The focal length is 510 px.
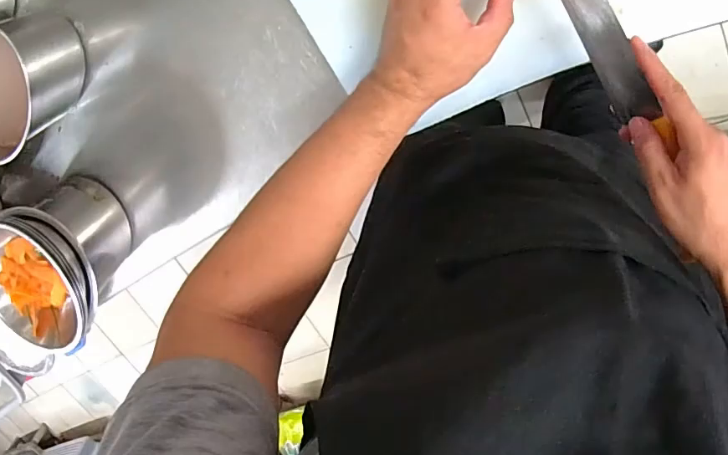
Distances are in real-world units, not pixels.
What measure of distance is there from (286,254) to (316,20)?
0.211 meters

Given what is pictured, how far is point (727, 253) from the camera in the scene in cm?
29.5

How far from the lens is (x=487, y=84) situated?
428 mm

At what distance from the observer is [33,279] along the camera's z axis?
1.572 ft

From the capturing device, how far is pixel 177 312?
346mm

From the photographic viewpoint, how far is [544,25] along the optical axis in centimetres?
39.6

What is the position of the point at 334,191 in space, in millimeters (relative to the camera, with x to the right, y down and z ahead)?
(-22, -27, 378)

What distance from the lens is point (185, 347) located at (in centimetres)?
32.6

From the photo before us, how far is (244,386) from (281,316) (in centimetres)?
9.5

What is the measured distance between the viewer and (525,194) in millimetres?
444

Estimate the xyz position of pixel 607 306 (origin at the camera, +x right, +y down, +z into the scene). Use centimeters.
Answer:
(13.7, 4.1, 26.4)

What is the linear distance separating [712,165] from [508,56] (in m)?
0.192

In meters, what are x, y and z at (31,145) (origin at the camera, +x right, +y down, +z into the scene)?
(-0.411, -0.119, 0.536)

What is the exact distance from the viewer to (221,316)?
13.28 inches

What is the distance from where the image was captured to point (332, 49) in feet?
1.424

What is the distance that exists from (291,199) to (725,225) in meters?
0.310
